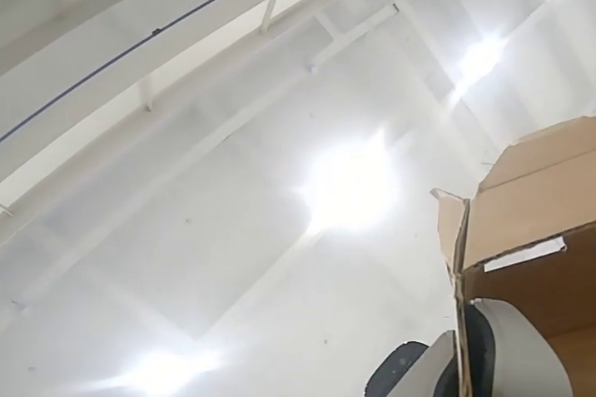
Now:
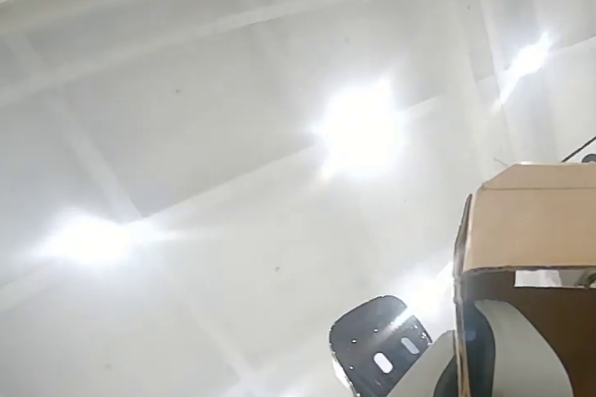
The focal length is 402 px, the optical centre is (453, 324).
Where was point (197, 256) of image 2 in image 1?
[252, 355]
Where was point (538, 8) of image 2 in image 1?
[470, 11]
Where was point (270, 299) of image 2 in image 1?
[326, 369]
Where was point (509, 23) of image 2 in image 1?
[450, 36]
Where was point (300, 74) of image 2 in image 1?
[282, 162]
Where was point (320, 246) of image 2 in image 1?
[354, 305]
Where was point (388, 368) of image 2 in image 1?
out of view
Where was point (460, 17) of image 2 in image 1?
[402, 50]
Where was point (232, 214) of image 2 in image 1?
[268, 306]
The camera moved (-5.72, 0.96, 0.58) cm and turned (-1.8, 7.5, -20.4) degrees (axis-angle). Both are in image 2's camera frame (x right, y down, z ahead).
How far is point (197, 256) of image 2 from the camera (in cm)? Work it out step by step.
Match in image 1: (252, 355)
Lens distortion: too large to triangulate
Depth ≈ 339.4 cm
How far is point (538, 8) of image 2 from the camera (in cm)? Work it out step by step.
Match in image 1: (470, 11)
Lens distortion: too large to triangulate
Depth ≈ 396.9 cm
